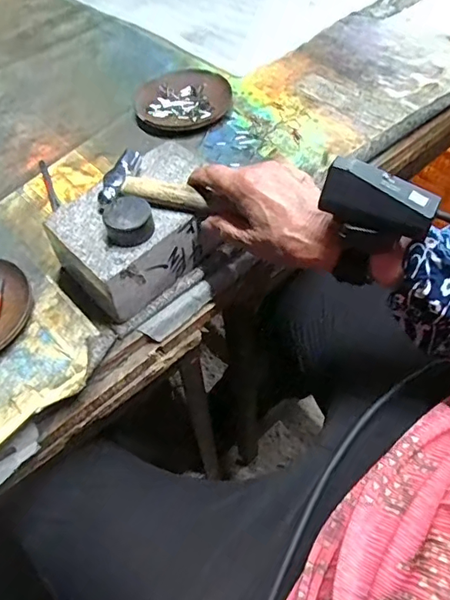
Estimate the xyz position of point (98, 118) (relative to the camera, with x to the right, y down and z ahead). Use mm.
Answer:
(-155, -223, 611)

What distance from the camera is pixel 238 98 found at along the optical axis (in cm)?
60.8

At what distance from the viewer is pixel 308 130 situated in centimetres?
56.9

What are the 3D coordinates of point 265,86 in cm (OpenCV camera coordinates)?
(5.0, -26.5, 62.3)

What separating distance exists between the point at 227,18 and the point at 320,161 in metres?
0.339

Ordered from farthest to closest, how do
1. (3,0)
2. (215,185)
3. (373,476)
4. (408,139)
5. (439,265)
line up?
(3,0) > (408,139) > (215,185) > (439,265) > (373,476)

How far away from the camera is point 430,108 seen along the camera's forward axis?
546mm

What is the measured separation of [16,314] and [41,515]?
0.168 metres

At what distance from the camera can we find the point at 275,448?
90.4cm

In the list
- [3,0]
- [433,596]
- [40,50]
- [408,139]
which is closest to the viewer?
[433,596]

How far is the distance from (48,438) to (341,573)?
0.791ft

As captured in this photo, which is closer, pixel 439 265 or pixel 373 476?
pixel 373 476

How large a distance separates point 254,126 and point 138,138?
136mm

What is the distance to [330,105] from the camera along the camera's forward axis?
0.592 meters

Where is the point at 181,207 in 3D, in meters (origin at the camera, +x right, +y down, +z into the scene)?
(-0.036, -0.076, 0.408)

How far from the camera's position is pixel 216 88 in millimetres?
606

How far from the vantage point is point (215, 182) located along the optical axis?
0.375m

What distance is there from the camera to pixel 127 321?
41.8 cm

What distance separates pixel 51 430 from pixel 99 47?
0.556 m

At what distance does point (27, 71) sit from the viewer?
69.4 centimetres

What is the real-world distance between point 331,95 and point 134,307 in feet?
1.234

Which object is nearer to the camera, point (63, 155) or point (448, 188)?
point (63, 155)
